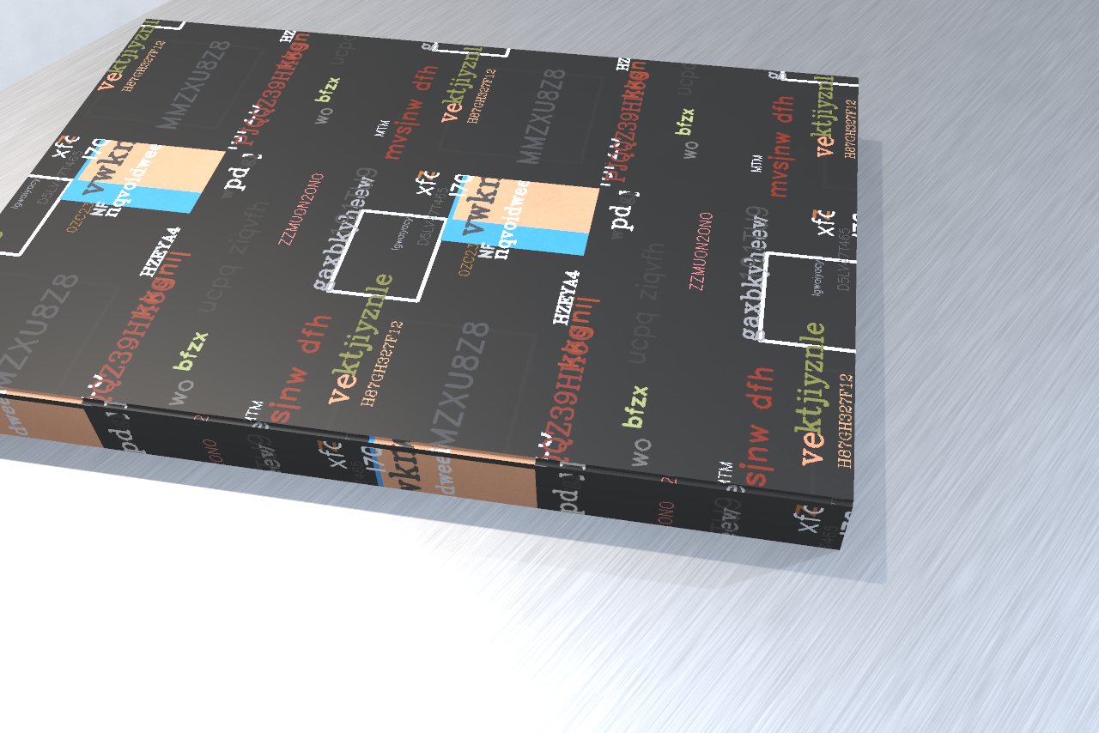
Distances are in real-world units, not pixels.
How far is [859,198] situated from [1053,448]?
89mm

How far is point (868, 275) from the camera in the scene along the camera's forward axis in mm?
290

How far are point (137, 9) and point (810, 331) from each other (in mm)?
664

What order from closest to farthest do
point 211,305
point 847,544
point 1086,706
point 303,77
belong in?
point 1086,706, point 847,544, point 211,305, point 303,77

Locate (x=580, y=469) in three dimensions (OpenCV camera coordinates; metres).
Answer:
(0.006, 0.021, 0.233)

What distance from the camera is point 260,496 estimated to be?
0.818 feet

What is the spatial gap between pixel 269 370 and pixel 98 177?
8.7 cm

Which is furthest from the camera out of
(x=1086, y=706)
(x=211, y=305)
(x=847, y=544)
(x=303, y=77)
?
(x=303, y=77)

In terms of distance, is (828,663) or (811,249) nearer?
(828,663)

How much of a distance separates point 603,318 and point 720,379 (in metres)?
0.031

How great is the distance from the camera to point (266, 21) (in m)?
0.375

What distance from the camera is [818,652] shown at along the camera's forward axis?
0.222 m

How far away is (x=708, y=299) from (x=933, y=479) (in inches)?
2.47

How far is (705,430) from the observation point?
237mm

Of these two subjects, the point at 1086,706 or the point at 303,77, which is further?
the point at 303,77

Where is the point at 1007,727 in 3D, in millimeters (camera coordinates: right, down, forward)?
(84, 66, 211)

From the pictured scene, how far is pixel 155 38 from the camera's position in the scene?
1.114 ft

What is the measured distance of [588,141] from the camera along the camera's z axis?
11.88 inches

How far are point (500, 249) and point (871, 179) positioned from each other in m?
0.110

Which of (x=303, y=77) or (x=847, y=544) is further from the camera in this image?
(x=303, y=77)

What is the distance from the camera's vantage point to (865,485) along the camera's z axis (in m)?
0.247

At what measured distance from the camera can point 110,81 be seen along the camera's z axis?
0.325 m

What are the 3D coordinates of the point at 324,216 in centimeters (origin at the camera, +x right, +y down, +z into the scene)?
(-5.6, -3.7, 28.4)
